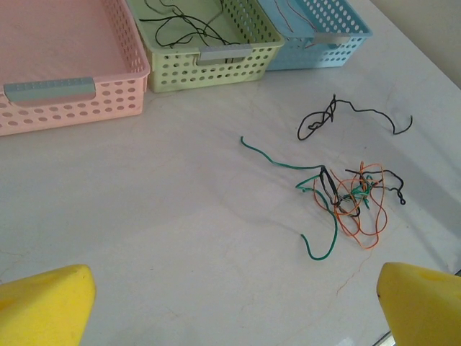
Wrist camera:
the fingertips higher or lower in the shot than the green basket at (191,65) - Lower
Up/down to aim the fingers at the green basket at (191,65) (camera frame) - Up
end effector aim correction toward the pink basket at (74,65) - Left by 22.9 centimeters, up by 3.6 centimeters
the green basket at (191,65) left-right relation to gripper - Left
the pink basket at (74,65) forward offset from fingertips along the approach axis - 35.9 centimeters
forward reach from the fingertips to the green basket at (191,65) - 34.4 centimeters
